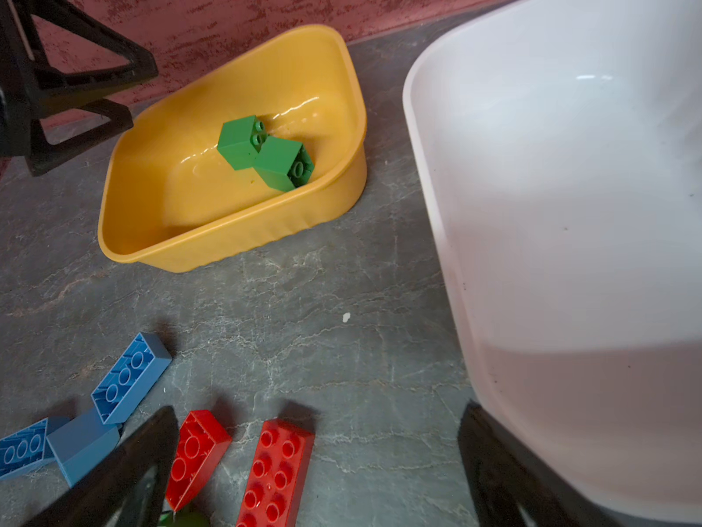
In this photo, the way the red lego near (285, 443) must go, left or right, to reach the white plastic tub near (572, 105) is right.
Vertical direction of the white plastic tub near (572, 105) from the yellow container near (186, 211) in the frame: up
In this photo, the way the white plastic tub near (572, 105) must go, left or right, to reach the yellow container near (186, 211) is left.
the white plastic tub near (572, 105) is the destination; in depth from the camera, the yellow container near (186, 211) goes closer
The way the white plastic tub near (572, 105) must go, vertically in the frame, to land at the red lego near (285, 443) is down.
In terms of distance from the viewer, the yellow container near (186, 211) is, compared with the red lego near (285, 443), farther.
